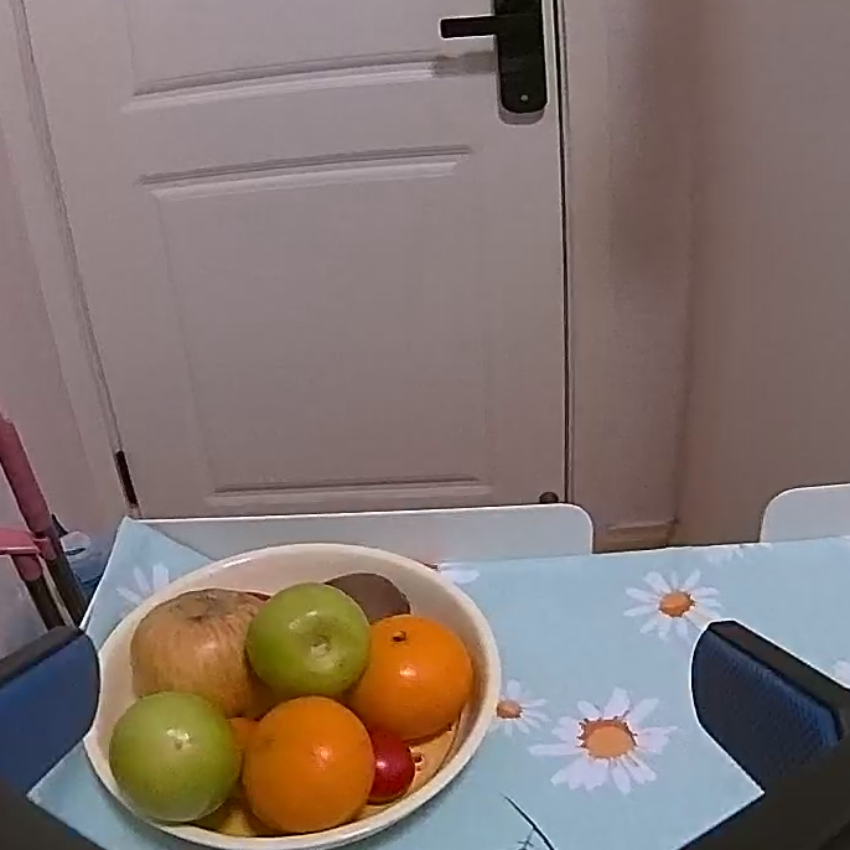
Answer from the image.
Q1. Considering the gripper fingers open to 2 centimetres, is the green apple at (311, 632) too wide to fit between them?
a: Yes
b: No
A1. a: Yes

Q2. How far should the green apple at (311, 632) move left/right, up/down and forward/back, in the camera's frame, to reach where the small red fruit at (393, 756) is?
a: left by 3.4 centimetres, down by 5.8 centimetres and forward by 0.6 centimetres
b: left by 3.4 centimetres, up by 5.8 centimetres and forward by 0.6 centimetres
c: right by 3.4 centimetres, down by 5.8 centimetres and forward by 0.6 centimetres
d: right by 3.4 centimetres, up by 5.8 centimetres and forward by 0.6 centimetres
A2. c: right by 3.4 centimetres, down by 5.8 centimetres and forward by 0.6 centimetres

